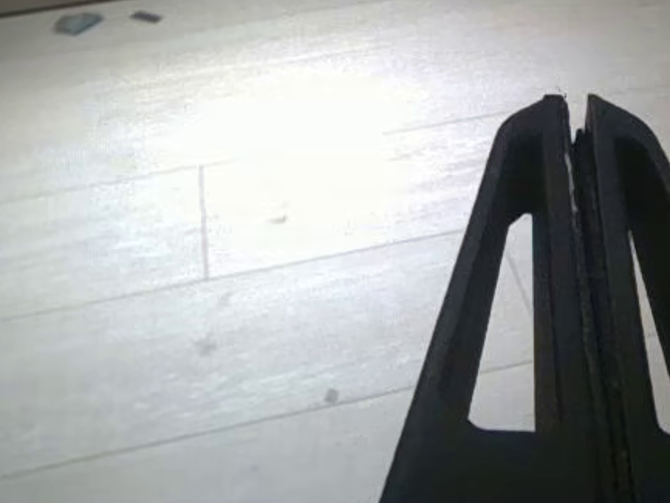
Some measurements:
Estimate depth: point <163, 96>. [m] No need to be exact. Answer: The depth is 1.34 metres.
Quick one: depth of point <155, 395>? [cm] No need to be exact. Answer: About 98 centimetres from the camera.
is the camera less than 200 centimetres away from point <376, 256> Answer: Yes.
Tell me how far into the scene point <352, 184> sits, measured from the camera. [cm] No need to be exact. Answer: Depth: 116 centimetres.
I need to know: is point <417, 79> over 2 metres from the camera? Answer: No.
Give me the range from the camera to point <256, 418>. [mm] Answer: Roughly 943 millimetres.
